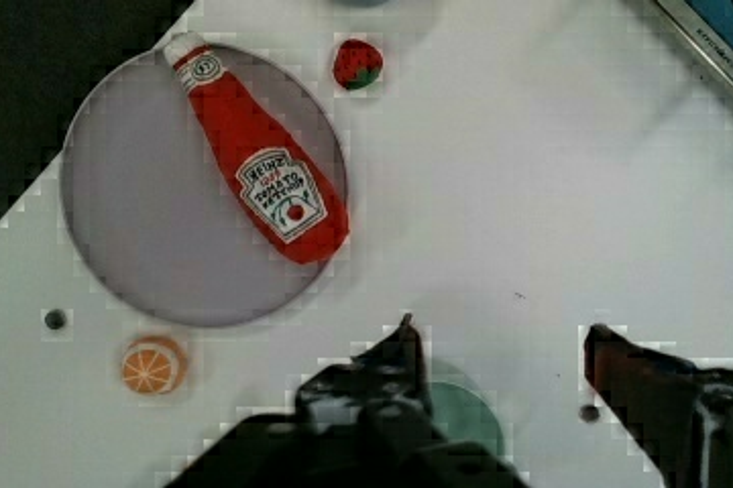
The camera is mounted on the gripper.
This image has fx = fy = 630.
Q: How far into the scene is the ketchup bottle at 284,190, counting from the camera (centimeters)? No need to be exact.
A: It's about 52 centimeters away.
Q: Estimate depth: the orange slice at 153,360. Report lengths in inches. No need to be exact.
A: About 22 inches.
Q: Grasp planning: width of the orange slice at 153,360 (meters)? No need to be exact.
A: That'd be about 0.06 meters.
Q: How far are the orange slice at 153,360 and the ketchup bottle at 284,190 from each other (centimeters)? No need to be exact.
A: Looks like 20 centimeters.
